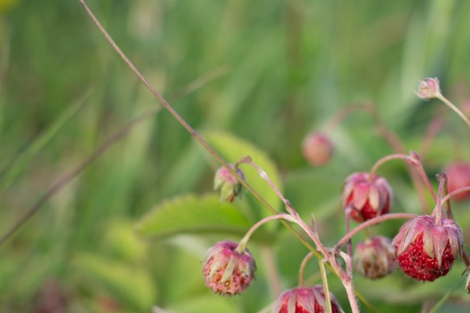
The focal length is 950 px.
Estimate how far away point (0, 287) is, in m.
0.306
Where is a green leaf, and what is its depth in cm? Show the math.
Location: (194, 217)
Edge pixels: (138, 222), (245, 216)
Apparent span = √((245 − 138)² + (222 − 216)²) = 107 px
Real span ≈ 2.7 cm
Distance = focal length × real span / apparent span = 950 × 2.7 / 107 = 24.0 cm
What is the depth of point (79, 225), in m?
0.346
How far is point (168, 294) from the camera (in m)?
0.310
